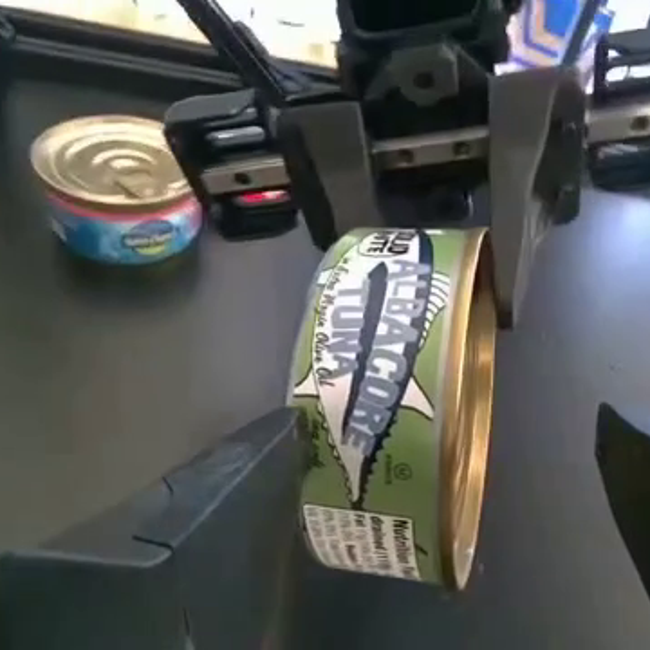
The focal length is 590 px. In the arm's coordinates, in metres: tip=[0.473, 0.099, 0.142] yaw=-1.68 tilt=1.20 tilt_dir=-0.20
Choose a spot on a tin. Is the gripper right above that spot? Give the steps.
Tin: pixel (396, 407)
Where the gripper would land: (462, 426)
Offset right in the picture ≈ -0.014 m
Offset up in the picture ≈ -0.001 m
Picture right, in the arm's axes = (cos(yaw), sin(yaw)) = (cos(-1.68), sin(-1.68)) = (-0.109, -0.994)
Picture up, in the arm's axes = (-sin(yaw), cos(yaw)) = (0.994, -0.109)
Move = offset right × picture right + offset up × picture up = -0.014 × (-0.109, -0.994) + (-0.001) × (0.994, -0.109) = (0.001, 0.014) m
Goal = tip + move = (0.473, 0.099) + (0.001, 0.014) = (0.474, 0.113) m
Distance to move = √(0.001² + 0.014²) = 0.014 m
Lined up (within 0.02 m)? 0.014 < 0.02, so yes
